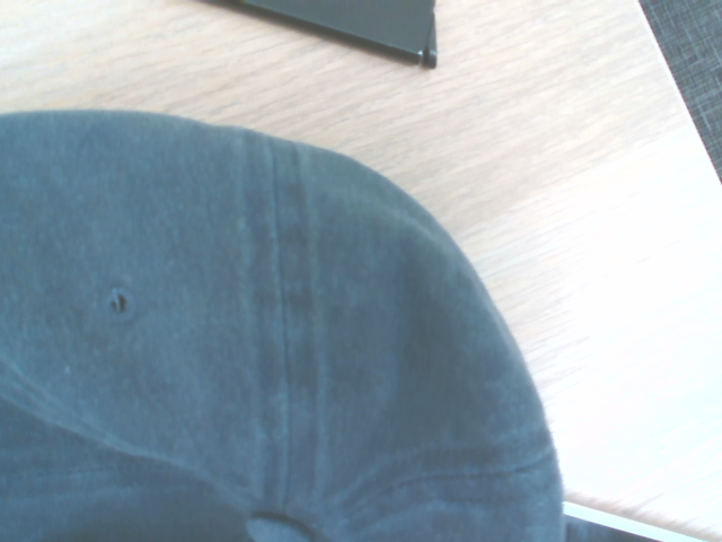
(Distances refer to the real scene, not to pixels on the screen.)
point (367,28)–point (672,436) distance: 15.5 centimeters
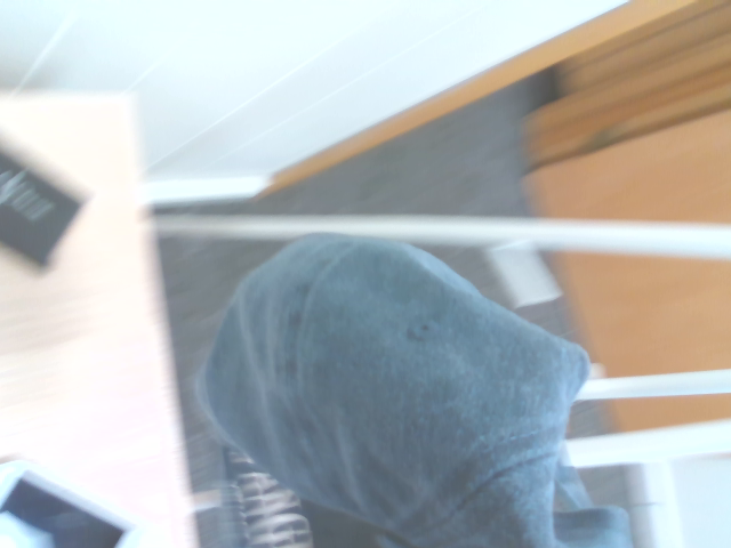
point (447,209)–point (464,176) distance: 11.9 centimeters
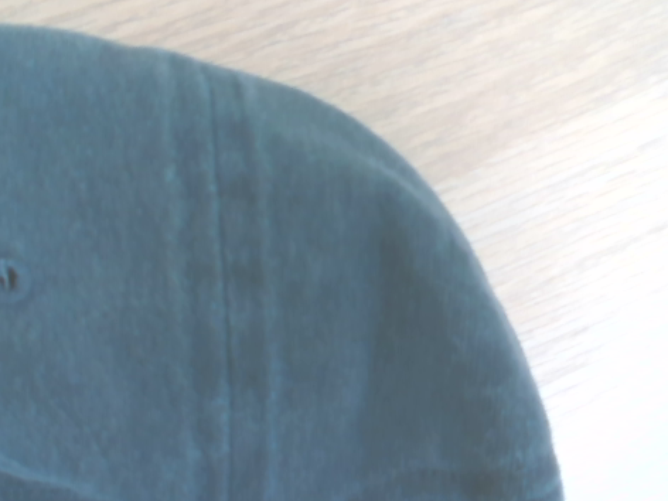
point (212,387)–point (447,263) distance: 4.1 centimeters
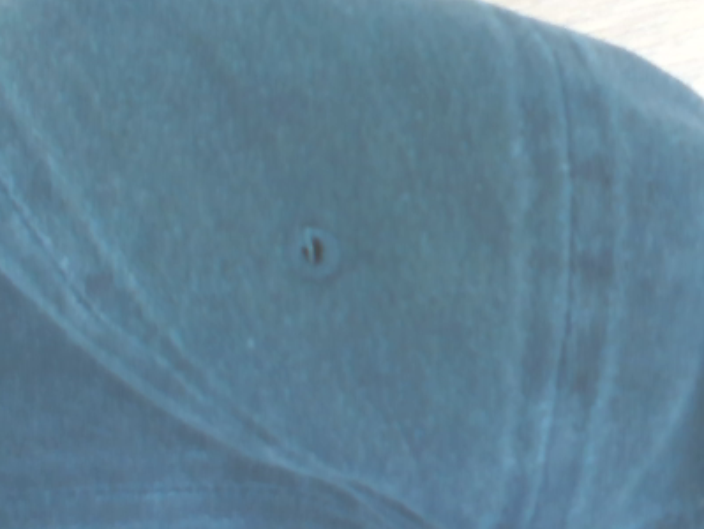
point (420,457)–point (149,279) distance: 4.5 centimeters
